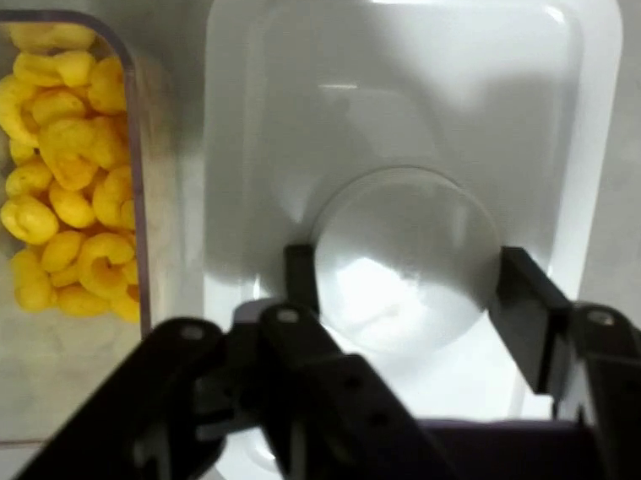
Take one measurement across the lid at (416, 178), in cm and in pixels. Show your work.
True size ~ 10.4 cm
Edge pixels: (206, 166), (596, 190)
Apparent size = sqrt((596 - 206)**2 + (190 - 166)**2) = 391 px
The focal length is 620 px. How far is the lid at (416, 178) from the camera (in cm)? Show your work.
Depth = focal length * true size / apparent size = 620 * 10.4 / 391 = 16.5 cm
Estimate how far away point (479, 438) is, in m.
0.093
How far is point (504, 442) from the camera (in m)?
0.093
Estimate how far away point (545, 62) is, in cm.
15.4
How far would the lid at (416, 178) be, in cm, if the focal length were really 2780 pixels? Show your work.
Depth = focal length * true size / apparent size = 2780 * 10.4 / 391 = 73.9 cm
